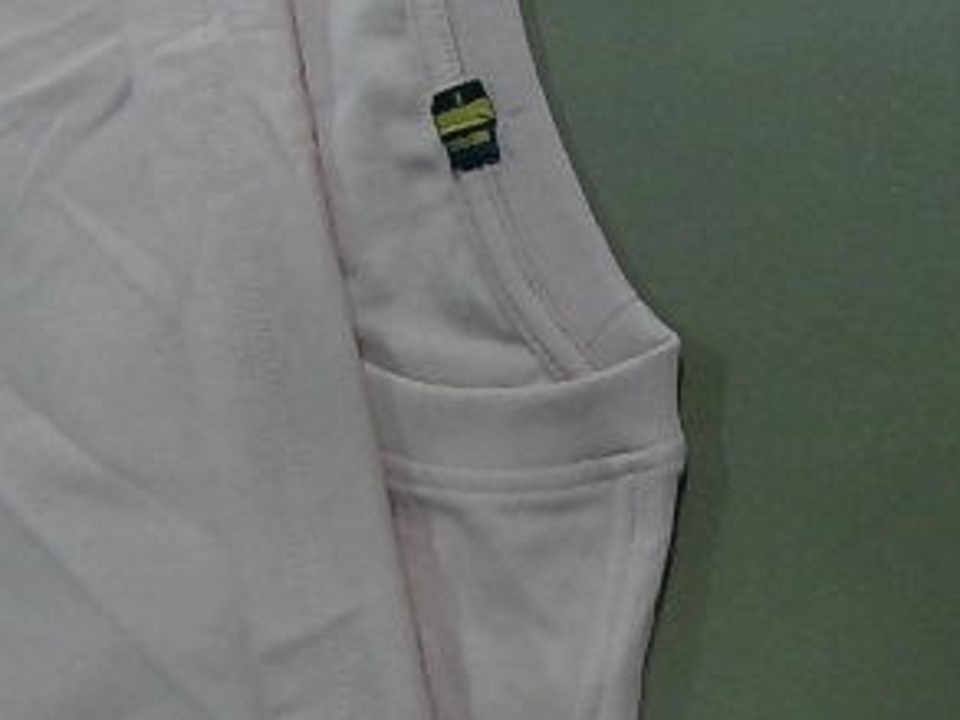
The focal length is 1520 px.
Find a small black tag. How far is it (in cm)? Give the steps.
Pixel: (465, 110)
Edges: (455, 86), (482, 167)
Apparent size = √((482 - 455)² + (167 - 86)²) = 85 px
True size ≈ 1.8 cm
Distance from the camera = focal length · true size / apparent size = 1520 · 1.8 / 85 = 32.2 cm
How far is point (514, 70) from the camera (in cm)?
31.2
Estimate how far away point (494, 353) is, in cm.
30.5
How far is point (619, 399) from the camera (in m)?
0.292
